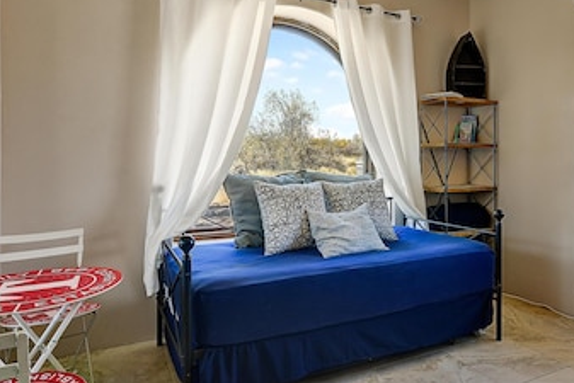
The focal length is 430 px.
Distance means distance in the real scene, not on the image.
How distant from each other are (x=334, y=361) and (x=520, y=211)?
6.54 feet

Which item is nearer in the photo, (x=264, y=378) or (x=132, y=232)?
(x=264, y=378)

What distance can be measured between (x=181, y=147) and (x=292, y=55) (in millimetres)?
1169

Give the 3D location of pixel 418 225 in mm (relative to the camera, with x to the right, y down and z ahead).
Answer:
(1063, 263, 3363)

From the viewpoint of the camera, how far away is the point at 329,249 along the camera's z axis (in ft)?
8.02

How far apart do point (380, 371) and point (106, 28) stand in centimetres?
248

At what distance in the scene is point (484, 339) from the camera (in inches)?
104

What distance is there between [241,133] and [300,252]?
2.74 ft

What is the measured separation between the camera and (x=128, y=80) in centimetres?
267

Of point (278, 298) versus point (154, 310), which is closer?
point (278, 298)

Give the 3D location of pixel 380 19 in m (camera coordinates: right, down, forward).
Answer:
(0.71, -1.29, 3.07)

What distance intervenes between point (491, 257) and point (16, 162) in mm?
2740

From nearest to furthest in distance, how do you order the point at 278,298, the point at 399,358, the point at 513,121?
the point at 278,298 < the point at 399,358 < the point at 513,121

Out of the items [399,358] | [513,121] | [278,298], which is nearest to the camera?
[278,298]

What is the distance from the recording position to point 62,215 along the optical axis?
2.61m

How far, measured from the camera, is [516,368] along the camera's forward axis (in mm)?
2259

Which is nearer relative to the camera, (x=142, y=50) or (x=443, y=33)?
(x=142, y=50)

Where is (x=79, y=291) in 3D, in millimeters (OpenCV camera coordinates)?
(-726, 350, 1683)

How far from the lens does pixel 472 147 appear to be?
10.8 ft

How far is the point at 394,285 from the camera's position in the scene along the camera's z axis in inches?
90.1

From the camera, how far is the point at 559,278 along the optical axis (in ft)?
9.67

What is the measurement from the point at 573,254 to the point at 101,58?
3318 mm

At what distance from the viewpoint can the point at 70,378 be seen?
5.01ft
